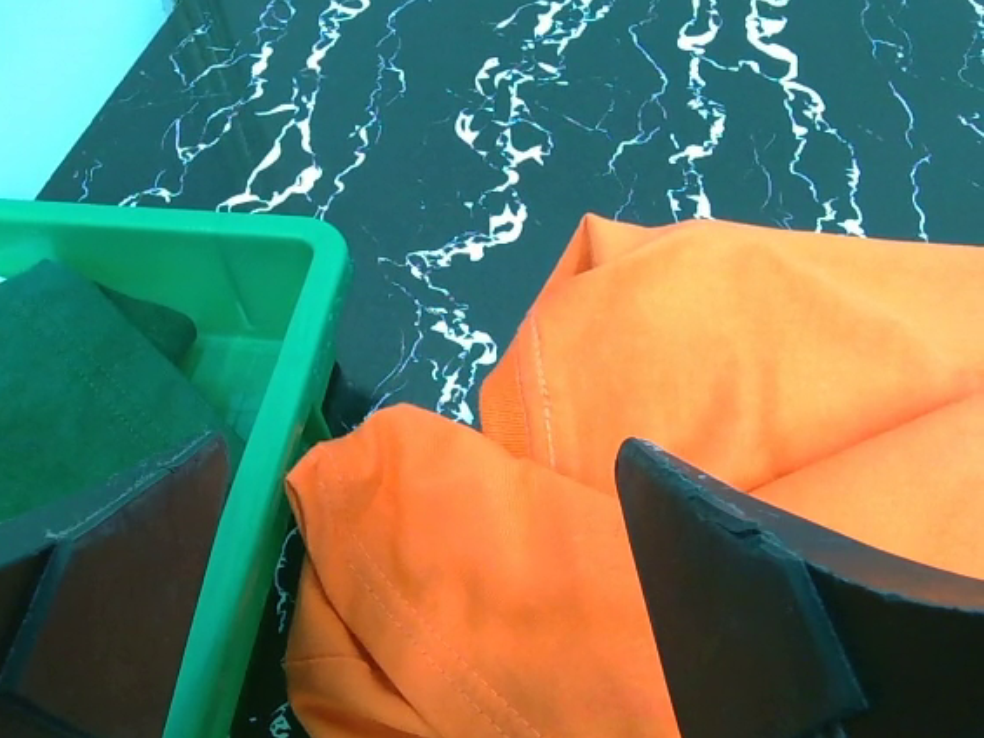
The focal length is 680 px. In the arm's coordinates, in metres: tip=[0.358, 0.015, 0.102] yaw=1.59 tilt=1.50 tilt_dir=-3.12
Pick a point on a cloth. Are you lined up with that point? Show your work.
Cloth: at (471, 648)
Where the gripper would land if lowered vertically: (437, 568)
Offset right in the picture ~ 0.009 m
Offset up in the picture ~ -0.023 m
Picture right, in the arm's axes = (cos(yaw), sin(yaw)) = (cos(1.59), sin(1.59)) = (-0.019, 1.000)
Picture up, in the arm's axes = (-sin(yaw), cos(yaw)) = (-1.000, -0.019)
Move = offset right * picture right + offset up * picture up = 0.009 * (-0.019, 1.000) + (-0.023) * (-1.000, -0.019) = (0.023, 0.009) m
Goal = tip + move = (0.358, 0.015) + (0.023, 0.009) = (0.381, 0.024) m
Distance to move = sqrt(0.023**2 + 0.009**2) = 0.025 m
Lined up (within 0.02 m)? 0.025 >= 0.02, so no
